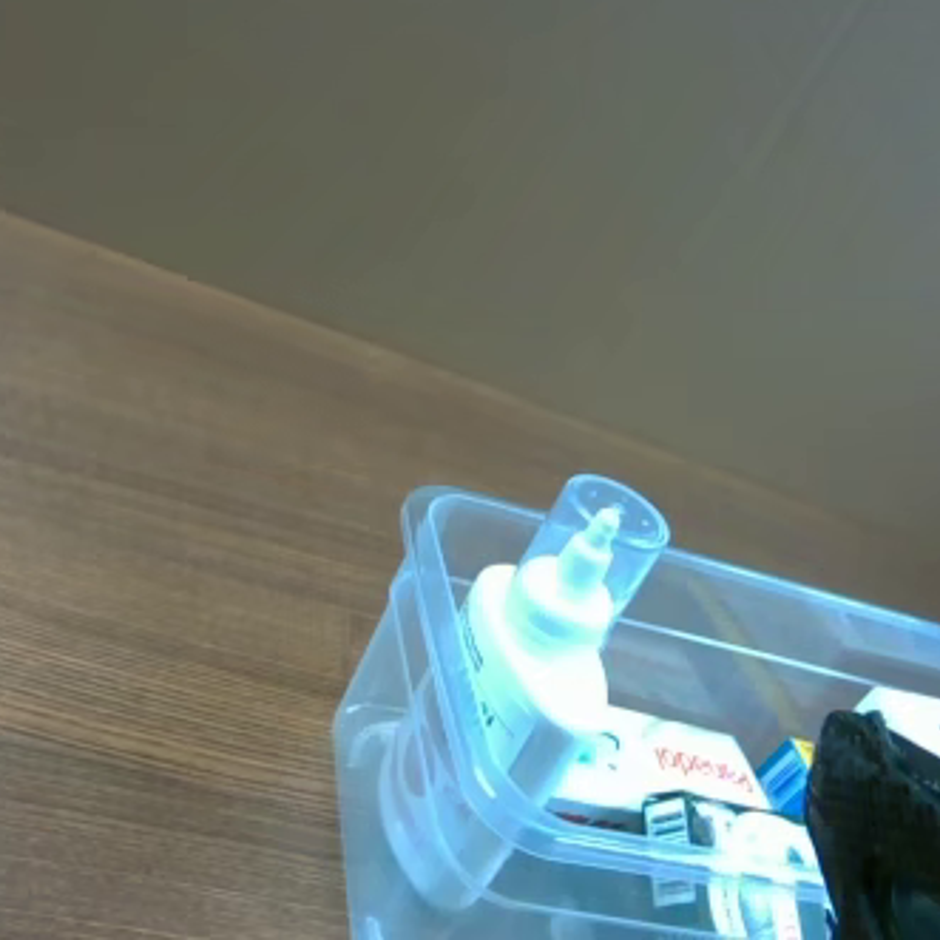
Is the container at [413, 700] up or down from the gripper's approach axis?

Down.

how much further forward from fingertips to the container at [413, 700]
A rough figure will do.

Roughly 13 centimetres.

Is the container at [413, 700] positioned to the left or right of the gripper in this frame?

Right.

